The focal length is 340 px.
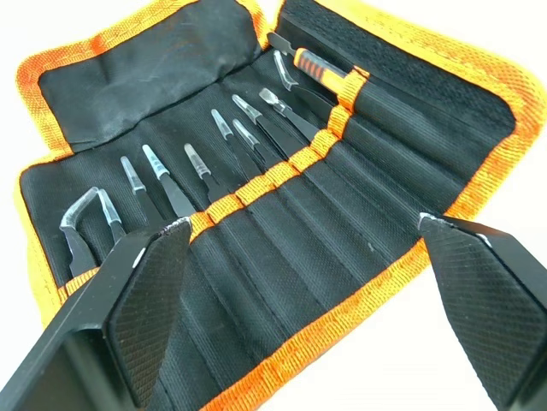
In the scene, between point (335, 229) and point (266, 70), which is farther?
point (266, 70)

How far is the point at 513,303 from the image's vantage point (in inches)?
2.47

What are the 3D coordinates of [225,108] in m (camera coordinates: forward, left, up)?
(0.190, 0.026, 0.053)

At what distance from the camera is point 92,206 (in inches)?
6.31

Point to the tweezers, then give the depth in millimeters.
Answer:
(200, 163), 169 millimeters

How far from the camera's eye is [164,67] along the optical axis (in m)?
0.195

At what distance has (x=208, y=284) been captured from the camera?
138 millimetres

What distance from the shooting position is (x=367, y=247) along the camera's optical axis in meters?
0.140

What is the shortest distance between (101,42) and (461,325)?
0.210 meters

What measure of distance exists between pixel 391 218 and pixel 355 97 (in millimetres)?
58

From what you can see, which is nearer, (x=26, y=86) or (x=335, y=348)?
(x=335, y=348)

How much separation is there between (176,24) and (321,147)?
11.4cm

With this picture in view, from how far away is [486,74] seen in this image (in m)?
0.118

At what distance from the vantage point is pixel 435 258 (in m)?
0.094

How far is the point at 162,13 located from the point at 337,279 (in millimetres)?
175

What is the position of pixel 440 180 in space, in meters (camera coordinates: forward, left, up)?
(0.135, -0.068, 0.009)

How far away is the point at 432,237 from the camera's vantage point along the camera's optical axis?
0.095 metres
